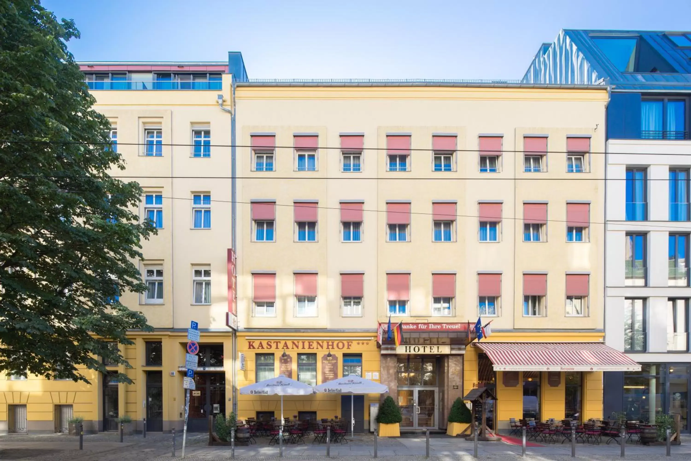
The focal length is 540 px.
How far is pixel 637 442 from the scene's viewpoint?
20.9m

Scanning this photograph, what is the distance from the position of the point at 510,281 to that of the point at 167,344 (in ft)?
50.2

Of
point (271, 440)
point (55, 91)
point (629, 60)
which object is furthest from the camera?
point (629, 60)

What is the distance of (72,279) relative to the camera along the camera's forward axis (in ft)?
51.6

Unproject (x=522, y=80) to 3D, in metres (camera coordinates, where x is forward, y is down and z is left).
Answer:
(37.81, -10.58, -12.48)

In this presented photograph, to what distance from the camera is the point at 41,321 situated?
1416cm

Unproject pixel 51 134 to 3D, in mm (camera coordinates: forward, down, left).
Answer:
(13695, -2438, 7513)

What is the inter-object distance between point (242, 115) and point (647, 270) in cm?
1938

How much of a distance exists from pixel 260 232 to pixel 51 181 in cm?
1036

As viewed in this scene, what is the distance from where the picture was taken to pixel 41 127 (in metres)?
13.9

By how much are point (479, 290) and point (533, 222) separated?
12.8ft

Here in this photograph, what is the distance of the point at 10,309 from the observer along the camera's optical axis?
1399 centimetres

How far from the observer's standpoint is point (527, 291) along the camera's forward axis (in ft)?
77.4

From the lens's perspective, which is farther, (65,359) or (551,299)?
(551,299)

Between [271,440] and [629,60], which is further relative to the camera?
[629,60]

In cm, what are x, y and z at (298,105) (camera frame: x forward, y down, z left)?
(2423, -566, 213)

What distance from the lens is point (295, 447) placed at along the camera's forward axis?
19.5 meters

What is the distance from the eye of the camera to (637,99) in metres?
24.2

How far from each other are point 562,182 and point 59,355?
68.0 ft

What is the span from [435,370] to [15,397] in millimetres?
18389

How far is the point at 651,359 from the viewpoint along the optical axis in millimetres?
23469

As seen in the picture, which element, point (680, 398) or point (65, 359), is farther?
point (680, 398)

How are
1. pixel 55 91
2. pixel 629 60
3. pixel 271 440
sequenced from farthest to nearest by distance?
1. pixel 629 60
2. pixel 271 440
3. pixel 55 91
